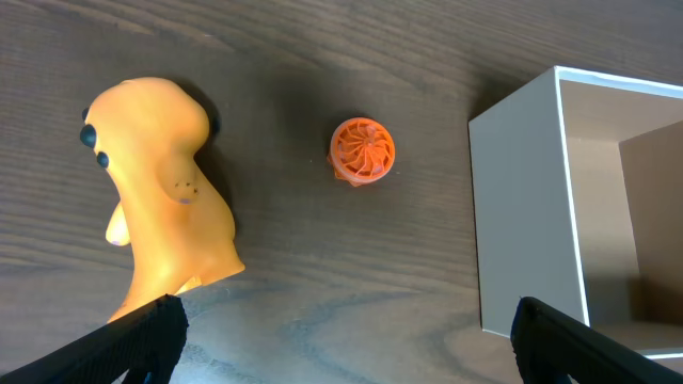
Prompt: Relative to where the hand is now, is the orange toy at pixel (361,156) left or right?
Response: Right

Prompt: How much approach distance remains between the fingertips and the orange toy at pixel (361,156)? (Unit: centimeters)
Response: About 18.0 cm

